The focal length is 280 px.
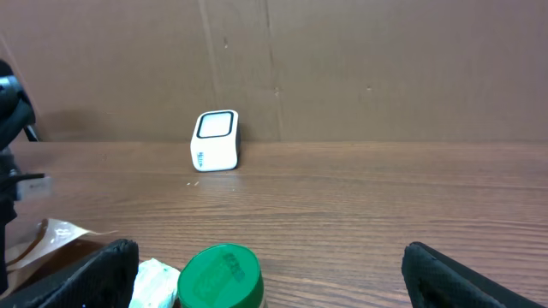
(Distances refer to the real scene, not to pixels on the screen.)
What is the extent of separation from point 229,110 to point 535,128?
590 mm

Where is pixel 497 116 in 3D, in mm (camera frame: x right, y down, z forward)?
(425, -69, 519)

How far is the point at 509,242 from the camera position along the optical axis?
0.316m

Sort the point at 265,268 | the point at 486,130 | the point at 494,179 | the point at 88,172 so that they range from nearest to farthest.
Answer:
the point at 265,268 → the point at 494,179 → the point at 486,130 → the point at 88,172

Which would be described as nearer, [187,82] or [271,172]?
[271,172]

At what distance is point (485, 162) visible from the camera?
1.550 ft

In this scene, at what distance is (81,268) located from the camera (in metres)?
0.070

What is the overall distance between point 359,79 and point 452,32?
0.562 feet

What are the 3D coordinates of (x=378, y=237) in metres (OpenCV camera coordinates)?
(0.134, 0.105, 0.345)

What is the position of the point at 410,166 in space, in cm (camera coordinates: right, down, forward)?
(24.6, 2.4, 49.1)

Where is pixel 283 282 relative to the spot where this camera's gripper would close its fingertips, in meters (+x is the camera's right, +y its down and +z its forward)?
(0.013, 0.106, 0.206)

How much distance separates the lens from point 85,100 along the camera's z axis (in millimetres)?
776

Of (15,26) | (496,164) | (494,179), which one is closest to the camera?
(494,179)

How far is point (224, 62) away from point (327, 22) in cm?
23.2

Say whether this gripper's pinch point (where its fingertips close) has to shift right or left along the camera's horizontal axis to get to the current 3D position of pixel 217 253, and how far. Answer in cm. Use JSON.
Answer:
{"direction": "left", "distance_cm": 4.6}

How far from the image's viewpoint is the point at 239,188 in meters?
0.487

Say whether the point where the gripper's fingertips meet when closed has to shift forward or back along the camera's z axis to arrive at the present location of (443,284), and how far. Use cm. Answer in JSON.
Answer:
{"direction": "back", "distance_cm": 2.2}

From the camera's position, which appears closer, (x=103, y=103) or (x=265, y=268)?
(x=265, y=268)

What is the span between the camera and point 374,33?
512mm

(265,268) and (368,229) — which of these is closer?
(265,268)

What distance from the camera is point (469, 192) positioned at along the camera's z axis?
0.405 meters

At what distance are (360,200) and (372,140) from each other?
22.5cm

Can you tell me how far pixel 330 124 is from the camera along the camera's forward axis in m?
0.611

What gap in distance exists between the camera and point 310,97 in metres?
0.597

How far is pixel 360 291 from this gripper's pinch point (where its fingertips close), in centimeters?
23.3

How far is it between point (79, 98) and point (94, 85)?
0.080 meters

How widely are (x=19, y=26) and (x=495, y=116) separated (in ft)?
3.731
